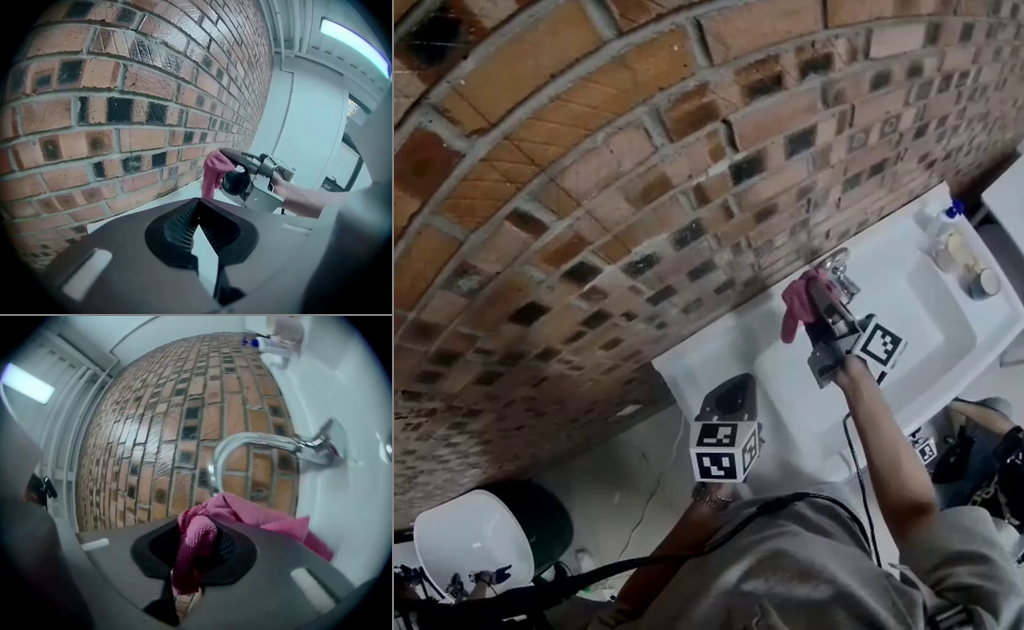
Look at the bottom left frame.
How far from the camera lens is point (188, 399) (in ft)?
0.835

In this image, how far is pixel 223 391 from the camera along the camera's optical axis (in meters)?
0.229

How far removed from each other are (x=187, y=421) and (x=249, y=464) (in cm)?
20.1

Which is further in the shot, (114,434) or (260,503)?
(114,434)

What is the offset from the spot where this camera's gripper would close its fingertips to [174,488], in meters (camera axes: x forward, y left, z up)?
(0.122, 0.049, 0.010)

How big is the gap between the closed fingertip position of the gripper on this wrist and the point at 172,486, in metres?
0.136

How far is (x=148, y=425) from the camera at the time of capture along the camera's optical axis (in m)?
0.281

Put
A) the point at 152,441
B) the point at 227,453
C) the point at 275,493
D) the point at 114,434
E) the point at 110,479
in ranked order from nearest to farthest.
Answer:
the point at 227,453, the point at 275,493, the point at 152,441, the point at 110,479, the point at 114,434

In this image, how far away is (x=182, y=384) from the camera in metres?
0.272

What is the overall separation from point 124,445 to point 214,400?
0.359 m

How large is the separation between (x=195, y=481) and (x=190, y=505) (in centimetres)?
5.7

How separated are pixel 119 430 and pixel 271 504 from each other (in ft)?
1.977

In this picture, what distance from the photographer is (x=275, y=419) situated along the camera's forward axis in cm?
18.4

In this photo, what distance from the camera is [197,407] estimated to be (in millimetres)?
242

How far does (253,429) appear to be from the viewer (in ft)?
0.647

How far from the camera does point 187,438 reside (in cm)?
23.6

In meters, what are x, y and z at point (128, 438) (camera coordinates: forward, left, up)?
(0.302, 0.261, 0.126)

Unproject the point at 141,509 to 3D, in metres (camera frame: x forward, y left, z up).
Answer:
(0.247, 0.167, -0.120)

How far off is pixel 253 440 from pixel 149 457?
265 mm

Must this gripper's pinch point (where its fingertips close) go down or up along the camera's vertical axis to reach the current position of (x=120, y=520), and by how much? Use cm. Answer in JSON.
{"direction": "down", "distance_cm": 13.3}

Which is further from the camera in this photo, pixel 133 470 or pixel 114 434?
pixel 114 434

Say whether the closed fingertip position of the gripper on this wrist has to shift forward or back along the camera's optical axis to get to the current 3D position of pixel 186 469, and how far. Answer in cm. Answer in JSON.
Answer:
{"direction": "forward", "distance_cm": 12.0}

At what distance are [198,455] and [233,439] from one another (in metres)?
0.107

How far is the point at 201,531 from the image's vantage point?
2.99 inches

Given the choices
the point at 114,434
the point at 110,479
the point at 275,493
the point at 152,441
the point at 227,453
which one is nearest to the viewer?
the point at 227,453

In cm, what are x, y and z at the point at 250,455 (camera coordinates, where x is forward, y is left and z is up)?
(19.3, -12.3, 3.7)

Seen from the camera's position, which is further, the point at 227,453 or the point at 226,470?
the point at 226,470
